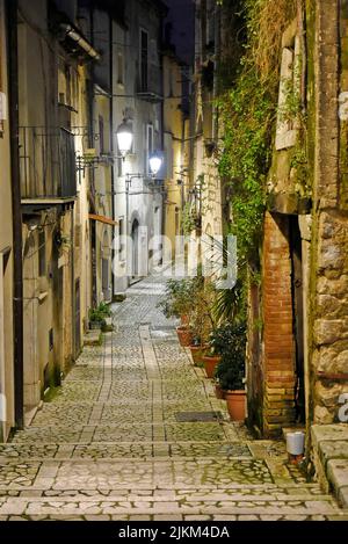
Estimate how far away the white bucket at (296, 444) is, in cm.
782.8
